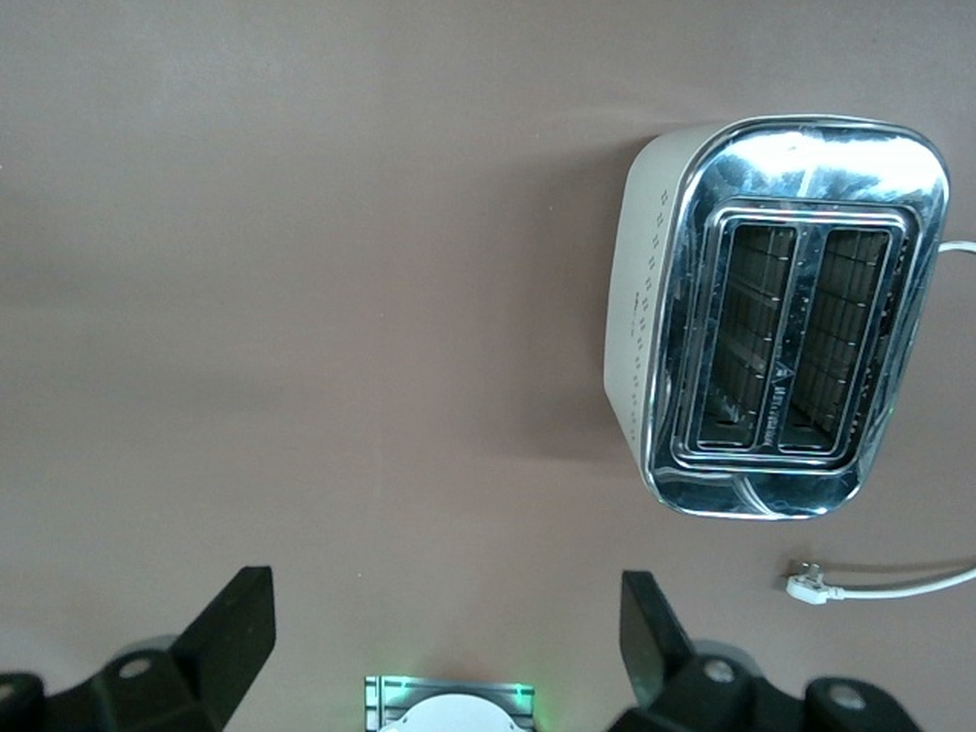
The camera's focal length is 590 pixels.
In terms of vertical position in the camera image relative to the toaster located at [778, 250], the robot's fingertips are further down.
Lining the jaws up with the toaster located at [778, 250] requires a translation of 7.0 in right and 4.2 in up.
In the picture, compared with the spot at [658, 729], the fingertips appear higher.
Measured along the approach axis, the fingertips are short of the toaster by 7.4 in.
